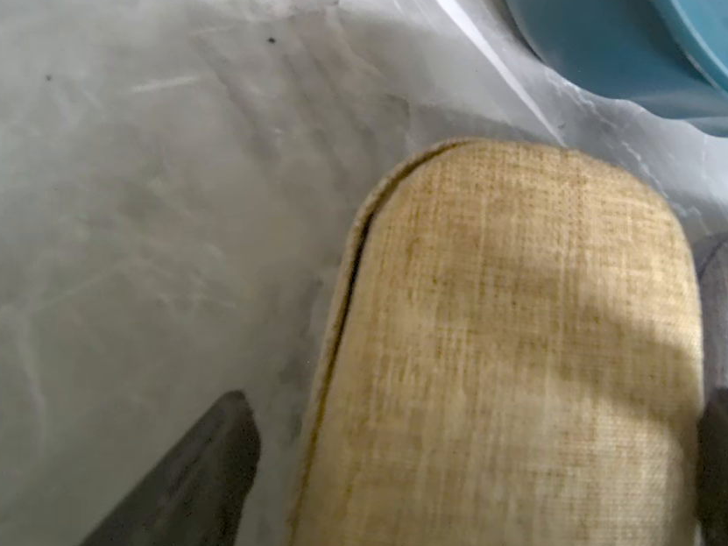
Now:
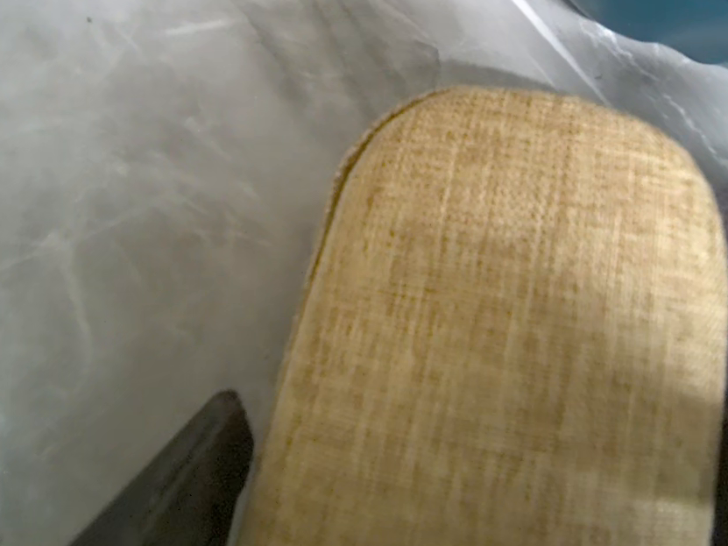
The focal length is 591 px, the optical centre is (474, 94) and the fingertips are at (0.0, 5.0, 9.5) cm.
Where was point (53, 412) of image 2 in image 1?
[6, 491]
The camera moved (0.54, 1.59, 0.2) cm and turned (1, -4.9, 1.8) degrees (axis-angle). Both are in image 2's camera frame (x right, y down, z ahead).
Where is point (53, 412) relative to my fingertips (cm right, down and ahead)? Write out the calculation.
In image 1: (6, 491)
Lens distortion: small
With the camera's turn undone = (6, 491) rotated by (-1, 4.9, -1.8) degrees = (90, 495)
Disparity in y = 495 - 412 = 83 px
Pixels from centre = 495 - 94 = 401 px
Depth = (focal length * move down - pixels from centre * move ahead) / disparity = (591 * 1.59 - 401 * 0.2) / 83 = (939.69 - 80.2) / 83 = 859.49 / 83 = 10.4 cm
Right of the camera ≈ -7.4 cm
Down from the camera ≈ 5.3 cm
Offset = (right, down, depth) - fingertips = (-7.4, 5.3, 10.4) - (0.0, 5.0, 9.5) = (-7.4, 0.3, 0.9) cm
Would closing now pinch that exact spot? no
